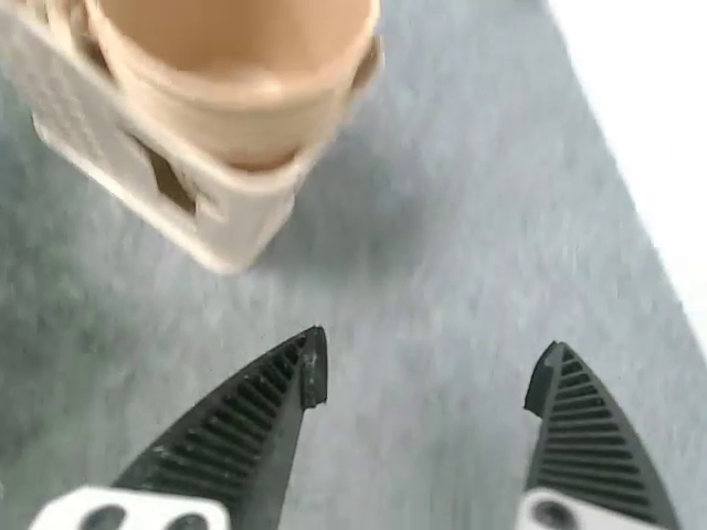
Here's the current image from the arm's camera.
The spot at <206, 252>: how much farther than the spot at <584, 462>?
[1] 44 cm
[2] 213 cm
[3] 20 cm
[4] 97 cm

[3]

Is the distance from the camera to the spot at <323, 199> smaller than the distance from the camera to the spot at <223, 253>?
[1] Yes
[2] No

[2]

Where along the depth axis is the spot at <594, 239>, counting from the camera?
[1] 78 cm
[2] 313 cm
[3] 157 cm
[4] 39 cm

[4]

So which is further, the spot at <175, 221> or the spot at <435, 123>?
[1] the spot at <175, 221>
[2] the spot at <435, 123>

[2]

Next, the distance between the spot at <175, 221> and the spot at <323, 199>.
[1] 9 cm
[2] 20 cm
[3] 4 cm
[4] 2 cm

[1]

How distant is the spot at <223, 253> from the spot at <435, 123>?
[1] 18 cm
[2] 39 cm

[1]

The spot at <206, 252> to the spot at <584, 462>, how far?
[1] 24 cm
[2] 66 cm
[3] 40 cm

[1]

